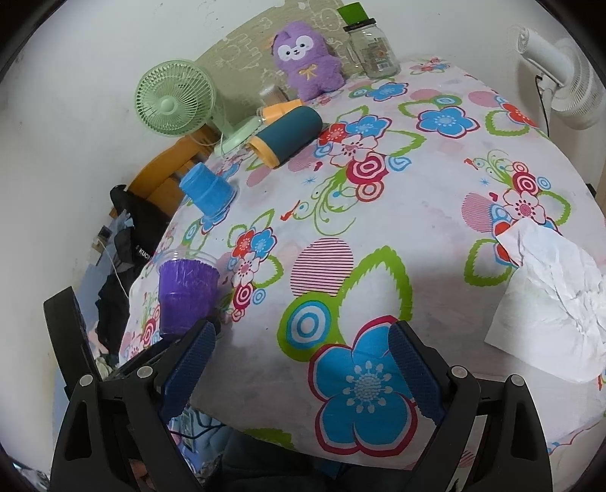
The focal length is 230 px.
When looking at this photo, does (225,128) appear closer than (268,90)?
No

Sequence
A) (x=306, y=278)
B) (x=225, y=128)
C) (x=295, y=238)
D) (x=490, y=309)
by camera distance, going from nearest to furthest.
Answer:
(x=490, y=309), (x=306, y=278), (x=295, y=238), (x=225, y=128)

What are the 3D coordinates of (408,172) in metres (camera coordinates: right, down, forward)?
(0.103, -0.084, 0.197)

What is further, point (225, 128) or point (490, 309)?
point (225, 128)

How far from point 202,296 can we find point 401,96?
40.2 centimetres

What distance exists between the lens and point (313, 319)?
0.566ft

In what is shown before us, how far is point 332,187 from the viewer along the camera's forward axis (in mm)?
244

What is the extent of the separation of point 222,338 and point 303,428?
120 mm

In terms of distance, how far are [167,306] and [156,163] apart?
0.842 m

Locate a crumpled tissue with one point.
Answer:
(549, 303)

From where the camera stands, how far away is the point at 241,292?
23.2cm

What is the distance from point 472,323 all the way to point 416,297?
1.68 inches

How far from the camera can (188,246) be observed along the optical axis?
0.365 m

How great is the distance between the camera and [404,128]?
236mm

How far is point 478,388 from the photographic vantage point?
0.054 m

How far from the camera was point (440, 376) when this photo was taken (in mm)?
65

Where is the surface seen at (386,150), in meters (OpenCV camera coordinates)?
(0.096, -0.123, 0.230)

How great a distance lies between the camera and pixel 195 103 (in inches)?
16.13
